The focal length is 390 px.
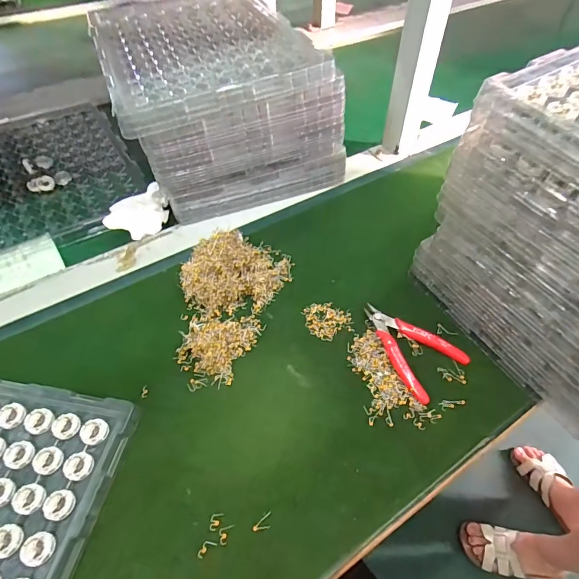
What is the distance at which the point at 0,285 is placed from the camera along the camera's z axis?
0.495m

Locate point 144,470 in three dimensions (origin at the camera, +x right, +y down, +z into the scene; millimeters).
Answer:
(-133, 167, 363)

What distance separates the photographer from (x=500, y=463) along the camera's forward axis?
1.045m

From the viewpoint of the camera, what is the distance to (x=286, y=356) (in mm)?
434

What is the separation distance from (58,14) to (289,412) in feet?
4.020

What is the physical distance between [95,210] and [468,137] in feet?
1.635

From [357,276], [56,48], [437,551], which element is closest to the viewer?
[357,276]

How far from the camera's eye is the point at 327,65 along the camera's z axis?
0.472 metres

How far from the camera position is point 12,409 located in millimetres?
387

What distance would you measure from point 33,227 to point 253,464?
449 mm

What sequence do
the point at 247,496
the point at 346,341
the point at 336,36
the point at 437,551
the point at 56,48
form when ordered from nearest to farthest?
the point at 247,496 < the point at 346,341 < the point at 437,551 < the point at 336,36 < the point at 56,48

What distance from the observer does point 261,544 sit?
32.6 centimetres

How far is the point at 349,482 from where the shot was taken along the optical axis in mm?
352

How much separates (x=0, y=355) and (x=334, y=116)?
1.572ft

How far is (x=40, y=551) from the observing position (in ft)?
1.043

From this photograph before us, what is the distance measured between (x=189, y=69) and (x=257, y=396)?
0.414 metres

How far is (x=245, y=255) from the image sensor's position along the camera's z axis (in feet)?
1.609

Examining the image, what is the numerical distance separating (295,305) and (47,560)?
1.051 feet

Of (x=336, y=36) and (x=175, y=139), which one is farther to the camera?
(x=336, y=36)

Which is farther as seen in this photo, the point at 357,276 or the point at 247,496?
the point at 357,276

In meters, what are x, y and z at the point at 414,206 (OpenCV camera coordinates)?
(0.183, -0.120, 0.561)

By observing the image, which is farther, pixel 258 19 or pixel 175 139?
pixel 258 19

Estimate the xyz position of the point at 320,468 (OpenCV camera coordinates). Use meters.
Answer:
(0.030, 0.168, 0.360)
